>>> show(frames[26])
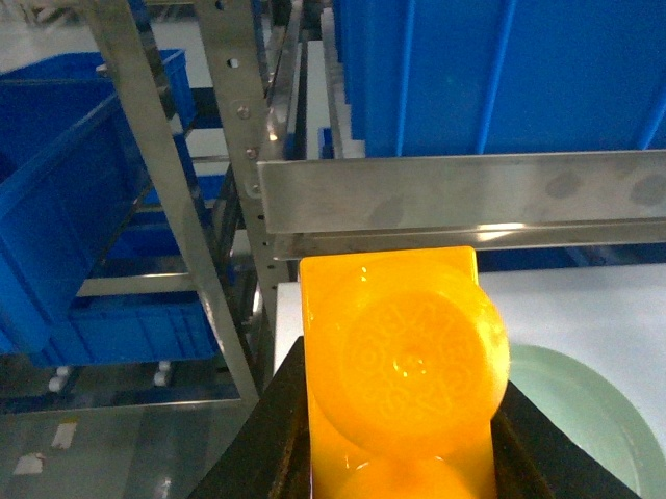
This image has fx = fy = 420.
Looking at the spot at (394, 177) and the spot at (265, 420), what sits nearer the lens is the spot at (265, 420).
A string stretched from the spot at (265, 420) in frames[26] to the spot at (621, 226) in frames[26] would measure 42.0 centimeters.
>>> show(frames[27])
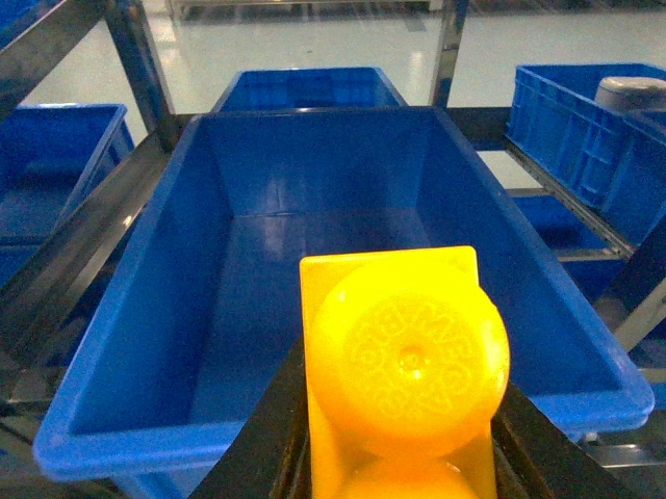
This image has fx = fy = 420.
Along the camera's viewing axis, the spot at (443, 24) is 86.6 centimeters out.
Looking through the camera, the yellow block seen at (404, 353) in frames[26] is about 6.5 centimeters away.
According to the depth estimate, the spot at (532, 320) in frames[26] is 43.7 centimeters from the camera.
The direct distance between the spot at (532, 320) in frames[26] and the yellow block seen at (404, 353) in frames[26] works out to 42.0 centimeters.
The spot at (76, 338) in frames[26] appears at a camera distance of 85.4 centimeters.
